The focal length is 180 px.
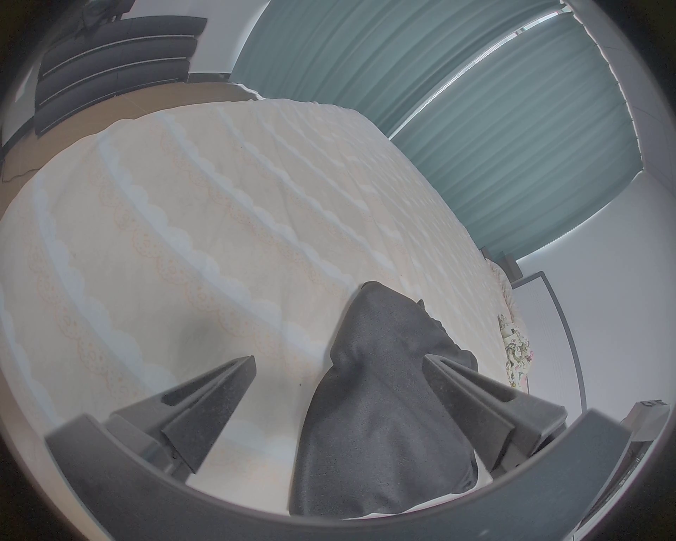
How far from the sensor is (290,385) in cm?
11.2

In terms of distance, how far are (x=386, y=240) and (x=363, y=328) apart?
0.166 metres

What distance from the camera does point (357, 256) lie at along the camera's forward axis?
0.217 meters

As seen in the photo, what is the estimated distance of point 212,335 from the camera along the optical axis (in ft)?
0.321

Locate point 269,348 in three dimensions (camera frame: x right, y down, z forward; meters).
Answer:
(-0.047, 0.053, 0.117)

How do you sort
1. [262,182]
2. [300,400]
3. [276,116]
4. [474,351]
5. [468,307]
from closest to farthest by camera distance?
[300,400] < [262,182] < [276,116] < [474,351] < [468,307]

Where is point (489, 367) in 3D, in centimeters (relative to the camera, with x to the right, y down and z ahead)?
(42.8, 27.1, 38.1)

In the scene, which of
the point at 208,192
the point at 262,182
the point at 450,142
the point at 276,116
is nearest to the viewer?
the point at 208,192

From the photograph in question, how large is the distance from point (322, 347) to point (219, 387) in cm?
9.1

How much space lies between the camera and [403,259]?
0.287 metres

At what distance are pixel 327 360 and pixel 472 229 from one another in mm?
1953

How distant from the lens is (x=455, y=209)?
1431 millimetres

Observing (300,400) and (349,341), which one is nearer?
(300,400)

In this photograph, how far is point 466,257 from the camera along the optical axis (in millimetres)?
698

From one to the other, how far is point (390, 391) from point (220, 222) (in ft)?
0.658

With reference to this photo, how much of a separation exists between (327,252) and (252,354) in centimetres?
12.0

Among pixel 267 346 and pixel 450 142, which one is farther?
pixel 450 142

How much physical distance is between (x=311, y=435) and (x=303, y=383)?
0.037 m

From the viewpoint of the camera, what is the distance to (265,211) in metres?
0.163

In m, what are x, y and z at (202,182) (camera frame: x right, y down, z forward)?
(-0.122, -0.080, 0.132)

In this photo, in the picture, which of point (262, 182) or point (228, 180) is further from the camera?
point (262, 182)

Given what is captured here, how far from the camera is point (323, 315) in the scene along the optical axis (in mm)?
154

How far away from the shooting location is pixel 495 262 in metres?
1.627
